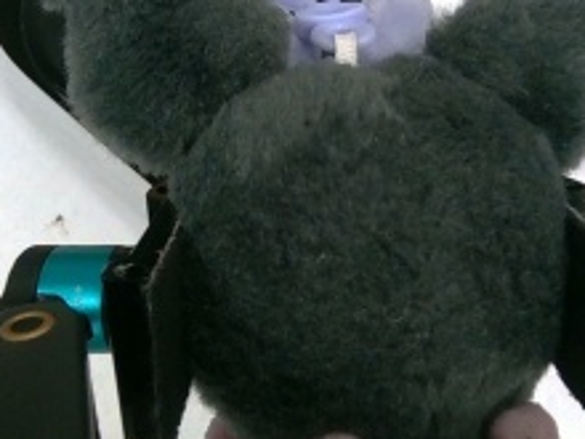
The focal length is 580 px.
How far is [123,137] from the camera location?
7.1cm

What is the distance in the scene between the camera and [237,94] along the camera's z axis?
7.0cm

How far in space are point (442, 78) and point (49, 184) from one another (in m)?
0.311

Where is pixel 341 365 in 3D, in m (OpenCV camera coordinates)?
(0.005, 0.015, 0.061)

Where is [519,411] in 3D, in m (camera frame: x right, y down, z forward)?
(0.027, 0.023, 0.070)

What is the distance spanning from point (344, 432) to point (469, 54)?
0.161 ft

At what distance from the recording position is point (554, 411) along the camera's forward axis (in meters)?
0.263

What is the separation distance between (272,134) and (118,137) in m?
0.021

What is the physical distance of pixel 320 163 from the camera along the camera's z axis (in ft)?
0.198

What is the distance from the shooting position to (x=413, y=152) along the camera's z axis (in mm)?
61

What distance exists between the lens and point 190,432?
29.4 centimetres

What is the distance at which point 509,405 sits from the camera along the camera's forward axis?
7.1cm

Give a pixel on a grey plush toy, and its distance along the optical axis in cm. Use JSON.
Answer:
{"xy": [365, 256], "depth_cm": 5.9}

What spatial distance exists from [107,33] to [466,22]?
0.046m

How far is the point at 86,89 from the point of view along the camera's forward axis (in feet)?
0.228
